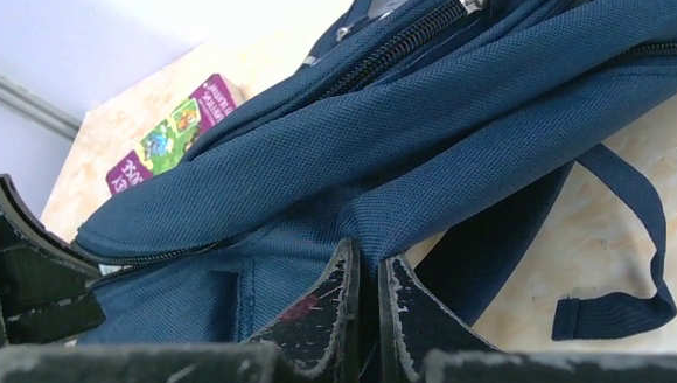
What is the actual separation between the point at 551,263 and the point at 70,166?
79.9cm

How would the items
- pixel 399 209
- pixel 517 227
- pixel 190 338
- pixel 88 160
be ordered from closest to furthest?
pixel 399 209, pixel 190 338, pixel 517 227, pixel 88 160

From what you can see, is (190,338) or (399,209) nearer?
(399,209)

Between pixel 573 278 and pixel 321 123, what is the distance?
21.5cm

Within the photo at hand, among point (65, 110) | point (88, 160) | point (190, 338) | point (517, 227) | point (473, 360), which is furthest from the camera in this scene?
point (65, 110)

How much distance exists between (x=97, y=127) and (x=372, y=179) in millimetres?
841

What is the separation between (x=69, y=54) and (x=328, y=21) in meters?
0.471

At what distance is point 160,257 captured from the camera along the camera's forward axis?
157 mm

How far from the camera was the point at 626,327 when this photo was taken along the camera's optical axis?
0.249 m

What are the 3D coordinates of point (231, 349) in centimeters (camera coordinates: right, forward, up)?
(-0.7, 3.6, -1.1)

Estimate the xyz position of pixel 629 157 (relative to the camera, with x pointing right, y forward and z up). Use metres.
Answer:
(0.180, 0.295, 0.021)

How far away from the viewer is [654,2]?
0.143m

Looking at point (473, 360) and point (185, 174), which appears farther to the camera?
point (185, 174)

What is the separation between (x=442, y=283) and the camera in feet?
0.679

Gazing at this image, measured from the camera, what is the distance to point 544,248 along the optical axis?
303 mm

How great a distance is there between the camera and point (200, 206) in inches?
5.83

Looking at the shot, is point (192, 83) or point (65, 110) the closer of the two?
point (192, 83)

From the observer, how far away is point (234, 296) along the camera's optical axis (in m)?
0.166

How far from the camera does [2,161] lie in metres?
0.868

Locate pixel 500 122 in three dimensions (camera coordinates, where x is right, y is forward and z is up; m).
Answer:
(0.048, 0.146, 0.021)

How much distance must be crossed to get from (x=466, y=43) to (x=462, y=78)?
0.021 m

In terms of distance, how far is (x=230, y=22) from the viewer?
0.742 m

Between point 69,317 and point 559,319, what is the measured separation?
27.6 centimetres
